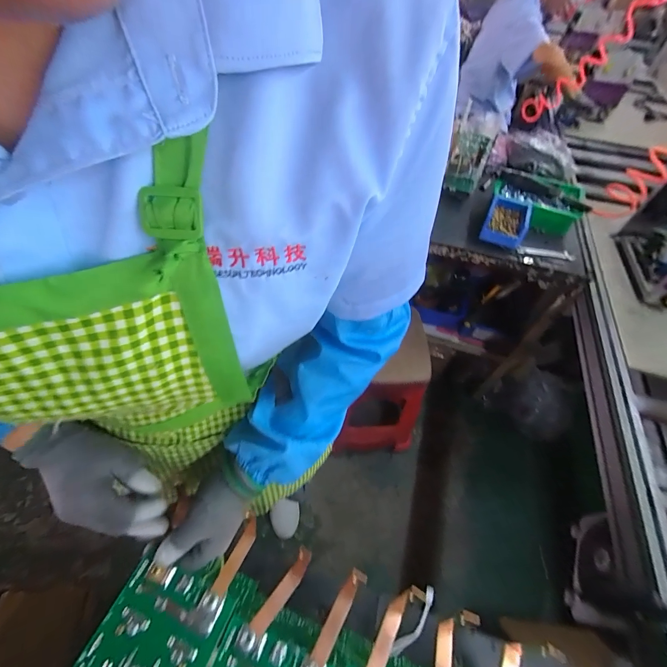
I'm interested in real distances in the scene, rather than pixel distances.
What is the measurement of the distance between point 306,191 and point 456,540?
4.132 ft

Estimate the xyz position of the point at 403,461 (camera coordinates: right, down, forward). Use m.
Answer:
(0.267, 0.489, 1.252)

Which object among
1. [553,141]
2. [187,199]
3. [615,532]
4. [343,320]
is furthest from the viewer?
[553,141]

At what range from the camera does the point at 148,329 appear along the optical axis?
0.180m

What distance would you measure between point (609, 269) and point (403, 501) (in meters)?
0.964

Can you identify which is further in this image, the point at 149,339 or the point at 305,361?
the point at 305,361

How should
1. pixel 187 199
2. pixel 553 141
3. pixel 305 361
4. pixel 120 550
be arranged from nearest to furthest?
1. pixel 187 199
2. pixel 305 361
3. pixel 120 550
4. pixel 553 141

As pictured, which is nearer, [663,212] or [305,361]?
[305,361]

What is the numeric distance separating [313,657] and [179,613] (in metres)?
0.138

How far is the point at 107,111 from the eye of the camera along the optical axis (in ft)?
0.393

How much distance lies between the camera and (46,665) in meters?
0.764

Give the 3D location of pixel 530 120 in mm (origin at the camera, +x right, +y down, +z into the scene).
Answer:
(777, -839, 1292)

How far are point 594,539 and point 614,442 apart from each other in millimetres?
649

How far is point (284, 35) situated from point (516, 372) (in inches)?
54.00

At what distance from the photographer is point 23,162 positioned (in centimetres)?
11.8

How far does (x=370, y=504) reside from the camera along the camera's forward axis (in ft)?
3.785

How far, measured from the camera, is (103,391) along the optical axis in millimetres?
193

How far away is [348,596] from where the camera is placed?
1.146 feet

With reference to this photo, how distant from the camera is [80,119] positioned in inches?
4.64

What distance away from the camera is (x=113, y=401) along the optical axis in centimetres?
20.3

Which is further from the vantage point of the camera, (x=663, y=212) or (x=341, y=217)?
(x=663, y=212)

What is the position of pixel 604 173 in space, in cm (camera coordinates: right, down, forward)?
(107.8, -63.7, 130.7)

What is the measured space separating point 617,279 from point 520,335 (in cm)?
34.1
